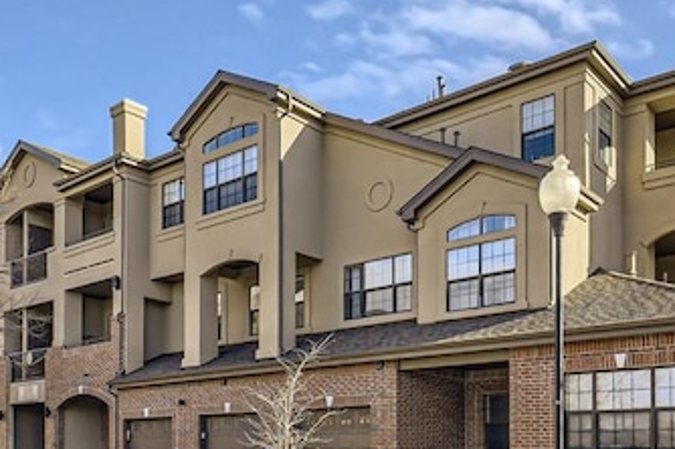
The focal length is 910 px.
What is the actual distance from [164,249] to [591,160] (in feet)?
46.4

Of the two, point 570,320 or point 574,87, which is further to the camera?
point 574,87

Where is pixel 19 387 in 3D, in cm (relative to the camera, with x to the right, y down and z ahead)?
(-1131, 579, 3254)

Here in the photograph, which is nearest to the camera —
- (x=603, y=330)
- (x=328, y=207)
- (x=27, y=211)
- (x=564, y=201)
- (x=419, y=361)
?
(x=564, y=201)

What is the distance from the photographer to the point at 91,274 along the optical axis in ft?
99.2

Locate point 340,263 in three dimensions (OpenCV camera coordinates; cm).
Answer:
(9, 106, 2447)

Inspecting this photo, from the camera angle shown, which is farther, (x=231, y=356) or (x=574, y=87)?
(x=231, y=356)

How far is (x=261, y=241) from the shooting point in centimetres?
2446

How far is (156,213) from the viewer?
29749 mm

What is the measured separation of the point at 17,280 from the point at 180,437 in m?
11.5

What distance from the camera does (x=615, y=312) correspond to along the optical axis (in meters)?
16.9

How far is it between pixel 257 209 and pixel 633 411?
11924 mm

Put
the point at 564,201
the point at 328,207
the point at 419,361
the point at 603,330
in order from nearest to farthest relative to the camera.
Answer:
the point at 564,201
the point at 603,330
the point at 419,361
the point at 328,207

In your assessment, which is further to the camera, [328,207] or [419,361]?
[328,207]

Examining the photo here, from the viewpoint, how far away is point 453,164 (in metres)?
20.8

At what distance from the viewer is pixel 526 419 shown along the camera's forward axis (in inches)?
690

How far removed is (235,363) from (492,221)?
27.5 ft

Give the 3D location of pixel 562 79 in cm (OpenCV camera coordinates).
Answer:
(544, -349, 2175)

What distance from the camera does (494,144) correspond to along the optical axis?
23.5 meters

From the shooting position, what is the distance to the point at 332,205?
25.0 metres

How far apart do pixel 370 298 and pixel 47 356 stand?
13731 mm

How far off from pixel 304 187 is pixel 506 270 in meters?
6.98

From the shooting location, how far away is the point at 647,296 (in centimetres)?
1726
